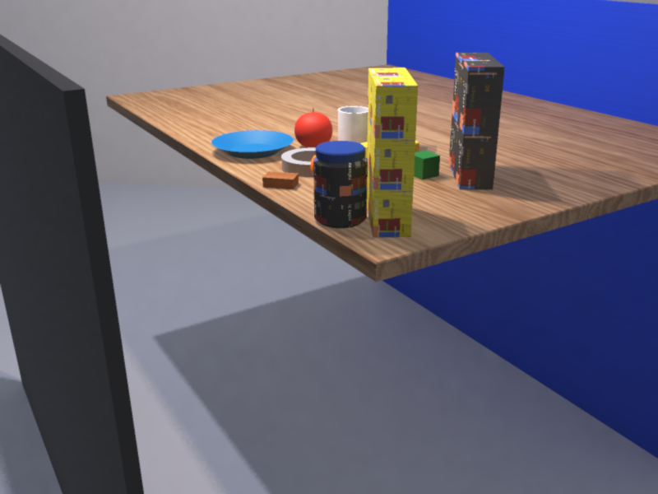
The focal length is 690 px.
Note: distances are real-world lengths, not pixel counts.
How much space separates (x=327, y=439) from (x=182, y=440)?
40.3cm

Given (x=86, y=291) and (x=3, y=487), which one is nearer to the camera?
(x=86, y=291)

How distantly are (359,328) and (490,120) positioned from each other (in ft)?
4.584

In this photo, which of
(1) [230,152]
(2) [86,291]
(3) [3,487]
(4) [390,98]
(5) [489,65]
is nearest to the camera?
(2) [86,291]

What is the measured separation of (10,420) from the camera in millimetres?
1993

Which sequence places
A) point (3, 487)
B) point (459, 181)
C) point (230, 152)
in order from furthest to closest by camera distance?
point (3, 487), point (230, 152), point (459, 181)

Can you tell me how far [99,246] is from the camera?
714 millimetres

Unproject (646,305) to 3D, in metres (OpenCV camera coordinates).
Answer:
(0.808, 0.148, 1.760)

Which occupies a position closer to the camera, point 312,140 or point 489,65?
point 489,65

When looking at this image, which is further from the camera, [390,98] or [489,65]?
[489,65]

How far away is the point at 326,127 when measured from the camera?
1.424 m

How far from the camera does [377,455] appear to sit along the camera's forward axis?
184.9 centimetres

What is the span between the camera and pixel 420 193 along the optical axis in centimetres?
120.2

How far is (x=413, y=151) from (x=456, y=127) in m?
0.326

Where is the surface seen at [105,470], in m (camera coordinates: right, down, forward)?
(-0.310, 0.310, 0.957)

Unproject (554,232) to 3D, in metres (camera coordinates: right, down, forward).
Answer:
(0.643, -0.041, 1.967)

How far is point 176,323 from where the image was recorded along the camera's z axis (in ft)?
8.192

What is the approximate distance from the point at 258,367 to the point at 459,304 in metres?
0.729

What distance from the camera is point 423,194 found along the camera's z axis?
1.194 m

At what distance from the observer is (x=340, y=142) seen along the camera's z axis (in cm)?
106.1

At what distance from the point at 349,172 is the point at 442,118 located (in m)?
0.758

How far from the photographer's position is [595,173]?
1299 millimetres

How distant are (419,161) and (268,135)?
0.389m
